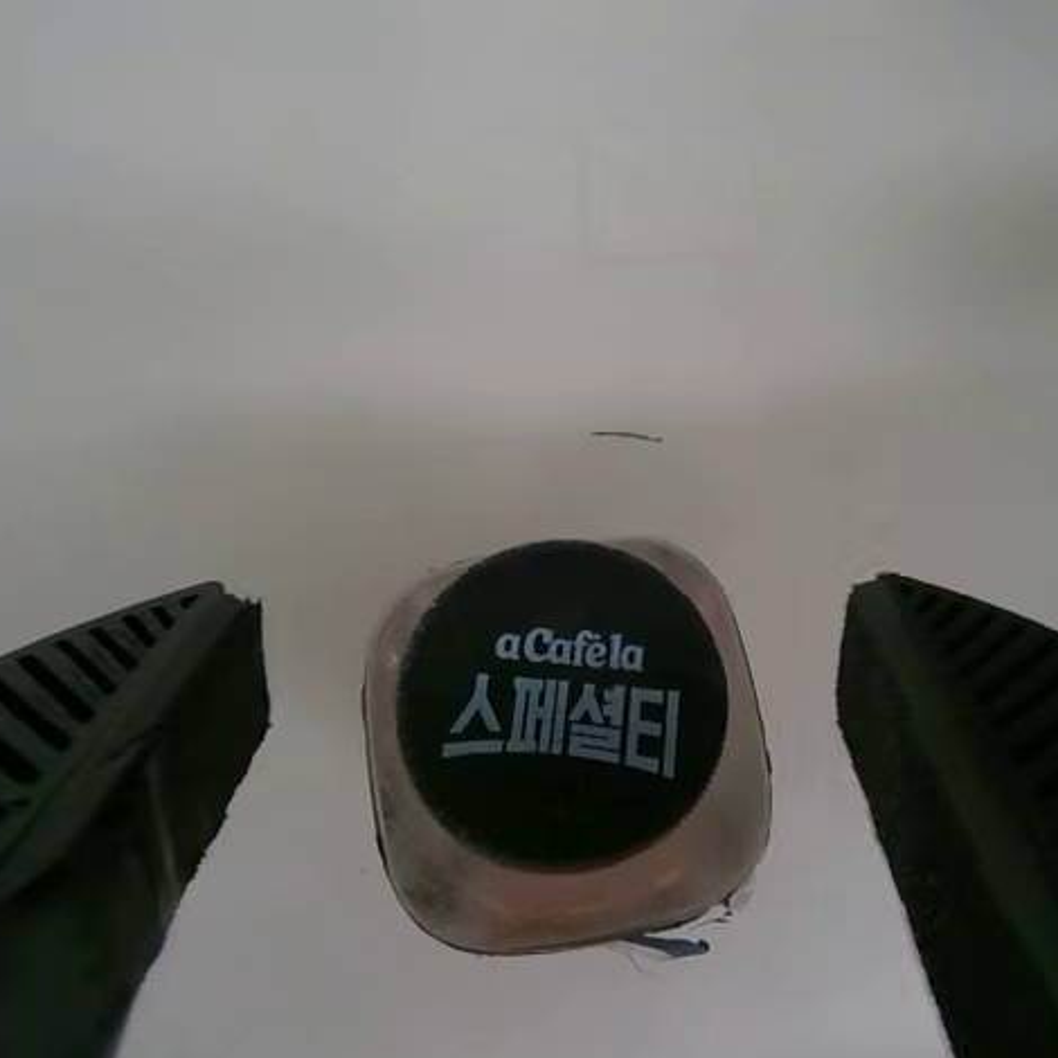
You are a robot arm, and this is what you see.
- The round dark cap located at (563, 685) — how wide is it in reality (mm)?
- Approximately 38 millimeters.
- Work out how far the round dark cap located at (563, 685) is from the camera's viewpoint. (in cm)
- Somewhere near 10.1 centimeters.
